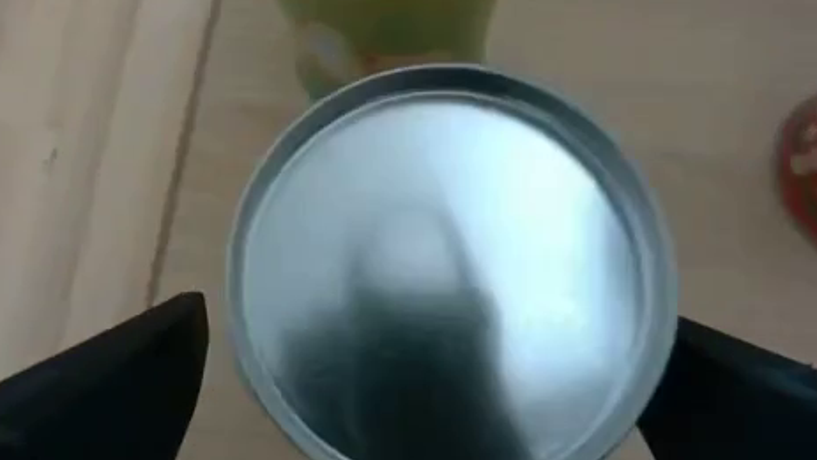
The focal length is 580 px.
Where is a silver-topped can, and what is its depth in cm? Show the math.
Location: (446, 266)
Endpoints: (231, 303), (674, 273)
Span in pixels = √((674 − 231)² + (303 − 273)²) = 444 px
Real span ≈ 6.6 cm
Distance = focal length × real span / span in pixels = 580 × 6.6 / 444 = 8.6 cm
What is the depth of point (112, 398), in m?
0.071
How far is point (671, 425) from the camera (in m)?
0.090
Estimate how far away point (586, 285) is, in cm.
8.7
